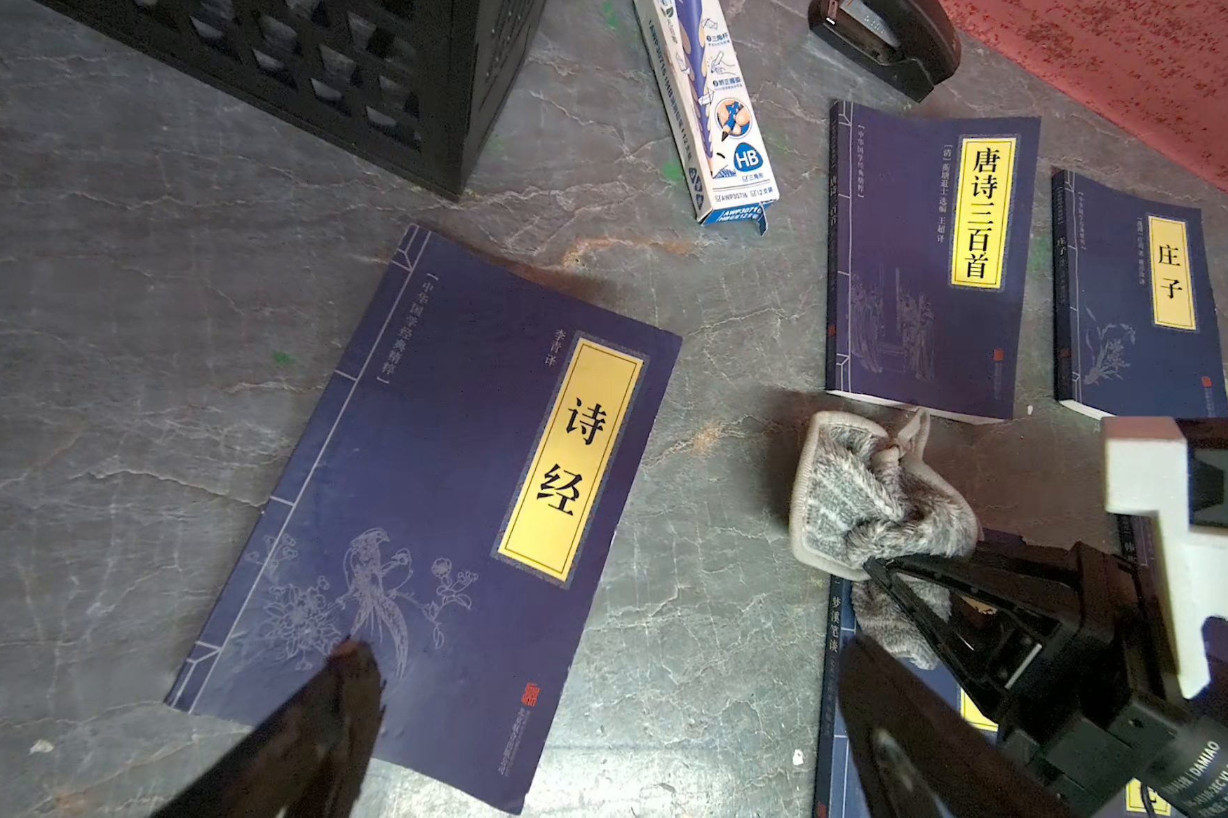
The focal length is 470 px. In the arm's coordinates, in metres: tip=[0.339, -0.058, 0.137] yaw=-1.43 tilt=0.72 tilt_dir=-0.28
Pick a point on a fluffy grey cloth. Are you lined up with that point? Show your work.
Fluffy grey cloth: at (874, 494)
Going straight down, the gripper lands at: (524, 575)
Gap right in the image ≈ 0.170 m
Gap up in the image ≈ 0.028 m
Image right, in the arm's axes = (cos(yaw), sin(yaw)) = (cos(-1.43), sin(-1.43)) = (0.140, -0.990)
Image up, in the arm's axes = (-sin(yaw), cos(yaw)) = (0.990, 0.140)
Move = gap right · image right + gap up · image up = 0.170 · (0.140, -0.990) + 0.028 · (0.990, 0.140) = (0.052, -0.164) m
Target = tip + move = (0.339, -0.058) + (0.052, -0.164) = (0.391, -0.222) m
Distance to move = √(0.052² + (-0.164)²) = 0.172 m
Lined up (within 0.02 m)? 0.172 ≥ 0.02, so no
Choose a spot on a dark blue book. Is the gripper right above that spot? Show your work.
Dark blue book: at (444, 486)
Going straight down, the gripper lands at: (524, 575)
Gap right in the image ≈ -0.032 m
Gap up in the image ≈ 0.033 m
Image right, in the arm's axes = (cos(yaw), sin(yaw)) = (cos(-1.43), sin(-1.43)) = (0.140, -0.990)
Image up, in the arm's axes = (-sin(yaw), cos(yaw)) = (0.990, 0.140)
Move = gap right · image right + gap up · image up = -0.032 · (0.140, -0.990) + 0.033 · (0.990, 0.140) = (0.028, 0.036) m
Target = tip + move = (0.339, -0.058) + (0.028, 0.036) = (0.367, -0.022) m
Distance to move = √(0.028² + 0.036²) = 0.046 m
Lined up (within 0.02 m)? 0.046 ≥ 0.02, so no
